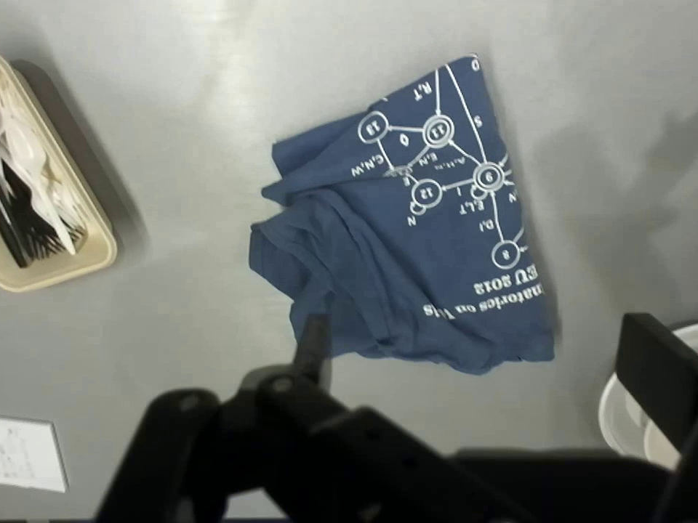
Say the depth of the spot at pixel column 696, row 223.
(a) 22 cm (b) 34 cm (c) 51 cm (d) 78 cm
c
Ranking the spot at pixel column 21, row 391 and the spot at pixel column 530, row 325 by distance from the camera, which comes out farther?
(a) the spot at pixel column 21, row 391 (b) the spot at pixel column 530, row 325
a
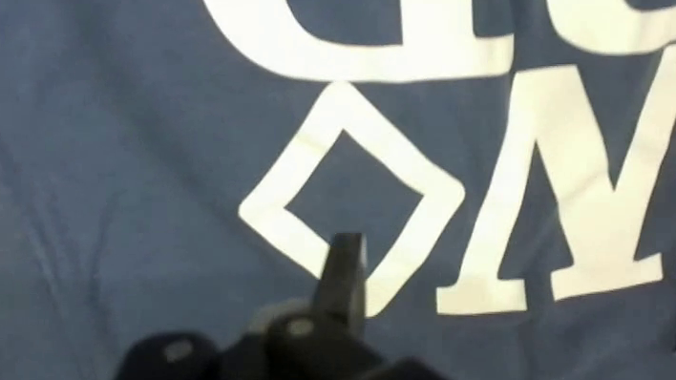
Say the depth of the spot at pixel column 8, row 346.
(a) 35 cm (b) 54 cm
a
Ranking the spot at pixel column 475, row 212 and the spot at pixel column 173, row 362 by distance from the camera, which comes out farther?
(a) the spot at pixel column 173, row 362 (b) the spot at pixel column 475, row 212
b
